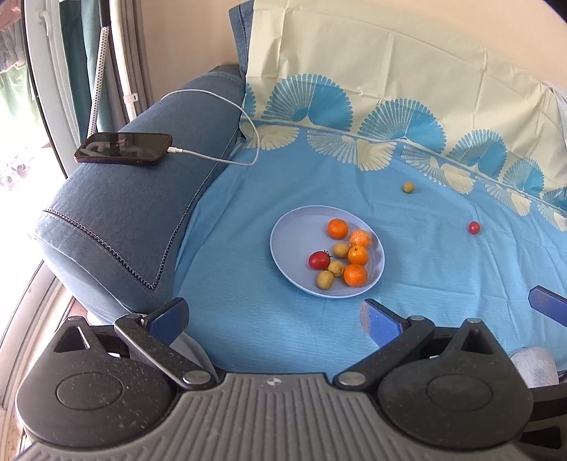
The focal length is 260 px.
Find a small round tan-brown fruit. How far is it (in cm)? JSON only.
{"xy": [325, 277], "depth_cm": 39.3}
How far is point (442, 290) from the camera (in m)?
0.408
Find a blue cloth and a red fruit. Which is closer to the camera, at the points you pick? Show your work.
Blue cloth: at (109, 235), depth ≈ 27.4 cm
Red fruit: at (319, 260), depth ≈ 41.2 cm
Compare the depths: 27.4 < 41.2
Answer: blue cloth
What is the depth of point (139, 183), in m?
0.330
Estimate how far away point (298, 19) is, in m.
0.539
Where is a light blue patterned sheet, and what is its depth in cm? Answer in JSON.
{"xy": [252, 321], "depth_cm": 36.5}
